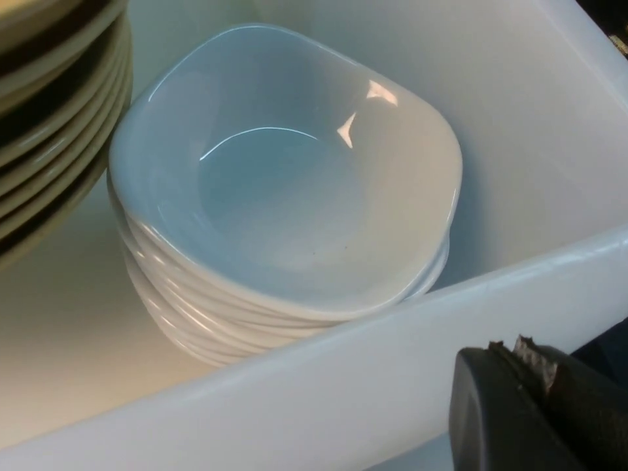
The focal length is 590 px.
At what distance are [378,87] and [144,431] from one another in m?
0.189

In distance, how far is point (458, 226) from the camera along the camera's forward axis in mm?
269

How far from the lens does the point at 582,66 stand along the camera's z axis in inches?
8.19

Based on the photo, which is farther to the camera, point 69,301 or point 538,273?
point 69,301

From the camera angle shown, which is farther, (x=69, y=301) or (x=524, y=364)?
(x=69, y=301)

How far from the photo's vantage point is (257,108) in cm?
26.5

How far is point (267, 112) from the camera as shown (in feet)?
0.878

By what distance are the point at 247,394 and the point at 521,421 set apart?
0.183ft

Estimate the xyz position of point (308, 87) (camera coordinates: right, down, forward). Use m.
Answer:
(-0.003, -0.066, 0.266)

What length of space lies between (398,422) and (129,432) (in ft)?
0.190

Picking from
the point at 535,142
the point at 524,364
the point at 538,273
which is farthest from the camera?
the point at 535,142

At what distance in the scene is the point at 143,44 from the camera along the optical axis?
1.191ft

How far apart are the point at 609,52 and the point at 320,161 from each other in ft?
0.385

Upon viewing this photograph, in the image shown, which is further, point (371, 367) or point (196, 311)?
point (196, 311)

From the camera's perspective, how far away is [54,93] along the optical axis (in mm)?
166

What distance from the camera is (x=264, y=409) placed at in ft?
0.404

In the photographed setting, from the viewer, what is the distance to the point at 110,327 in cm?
27.4

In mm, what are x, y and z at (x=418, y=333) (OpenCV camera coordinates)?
(25, 23, 142)

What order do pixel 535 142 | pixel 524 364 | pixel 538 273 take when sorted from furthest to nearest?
1. pixel 535 142
2. pixel 538 273
3. pixel 524 364

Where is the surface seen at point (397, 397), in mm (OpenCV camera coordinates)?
(19, 37, 134)

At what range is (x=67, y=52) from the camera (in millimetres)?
154

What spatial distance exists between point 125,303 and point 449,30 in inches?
7.59

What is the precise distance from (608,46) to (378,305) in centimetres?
12.0
